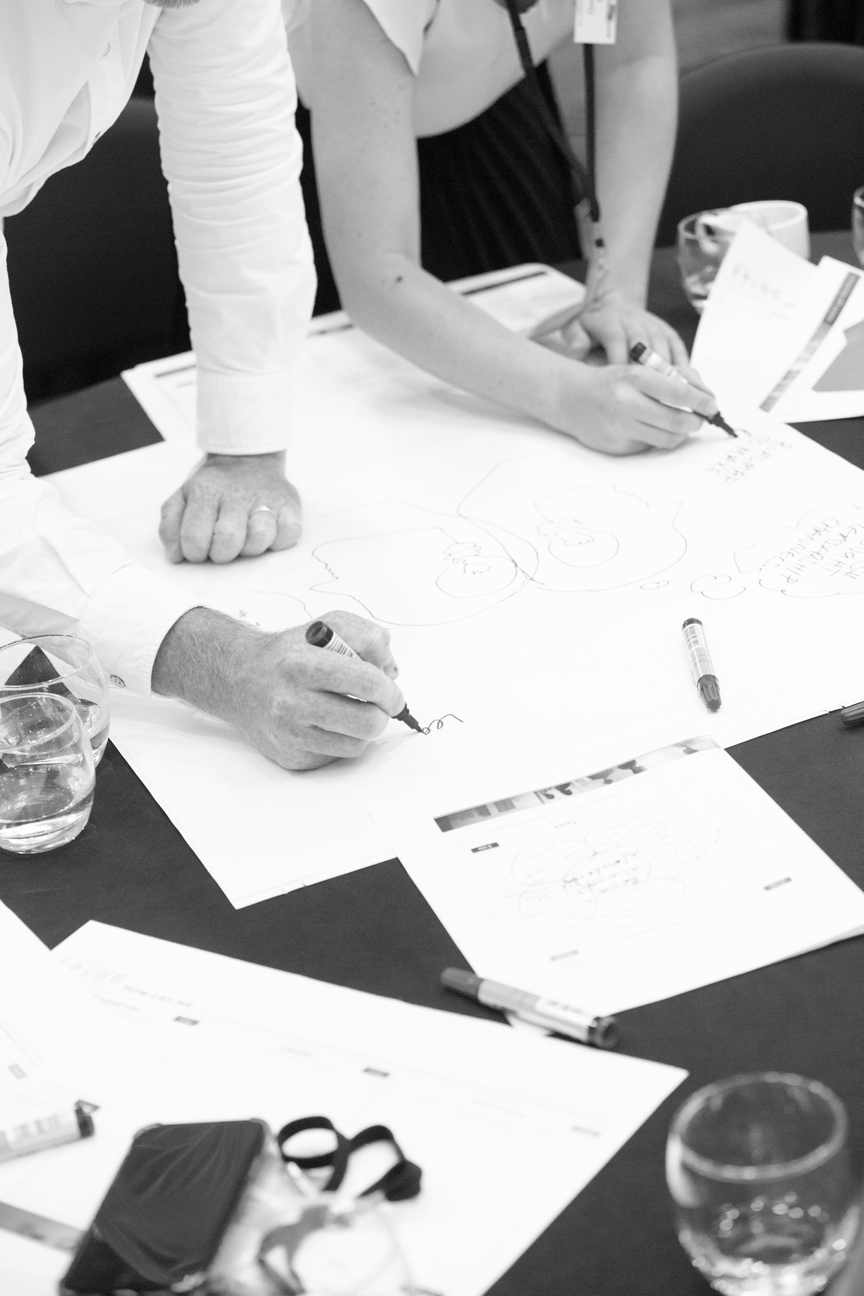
Q1. The glass of water at x=702, y=251: how long, in m? Use a full sentence.
A1. Based on the photo, the length of the glass of water at x=702, y=251 is estimated at 0.10 m.

Q2. Between the black felt-tip pen at x=534, y=1009 and the glass of water at x=702, y=251, which is further from where the shot was taken? Use a full sentence.
A2. Comparing the glass of water at x=702, y=251 with the black felt-tip pen at x=534, y=1009, the object at greater depth is the glass of water.

